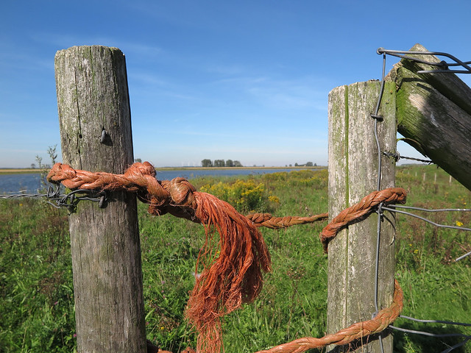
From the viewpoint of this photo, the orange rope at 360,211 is 513 millimeters away.
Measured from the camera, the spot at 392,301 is 542 millimeters away.
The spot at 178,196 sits 508 millimeters from the camera.
